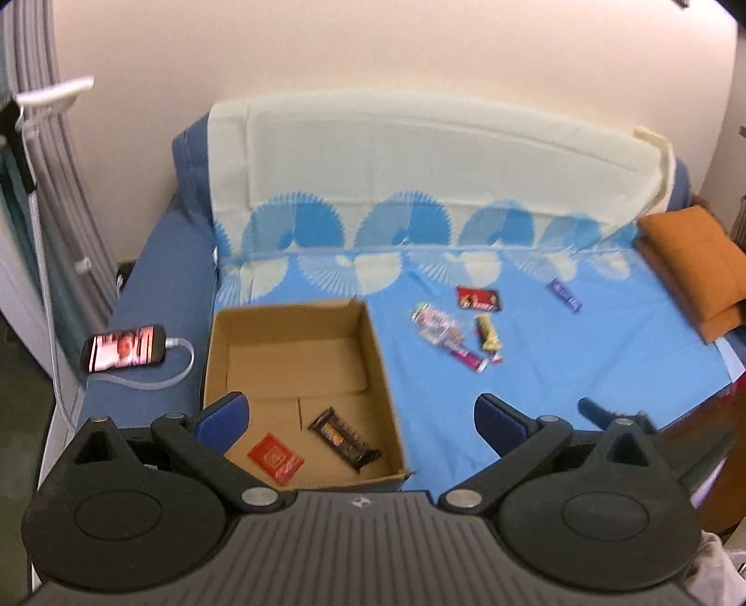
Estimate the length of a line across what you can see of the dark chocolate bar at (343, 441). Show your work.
True size ≈ 4.7 cm
Endpoints: (335, 452), (354, 430)
Size in pixels = √((354 - 335)² + (452 - 430)²) = 29 px
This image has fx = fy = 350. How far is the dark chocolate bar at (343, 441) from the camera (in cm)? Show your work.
Depth = focal length · true size / size in pixels = 350 · 4.7 / 29 = 56.7 cm
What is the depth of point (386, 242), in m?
0.93
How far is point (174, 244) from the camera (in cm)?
70.1
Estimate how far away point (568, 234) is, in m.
0.99
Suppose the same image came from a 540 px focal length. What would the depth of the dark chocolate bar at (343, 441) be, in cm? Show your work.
Depth = focal length · true size / size in pixels = 540 · 4.7 / 29 = 87.5 cm
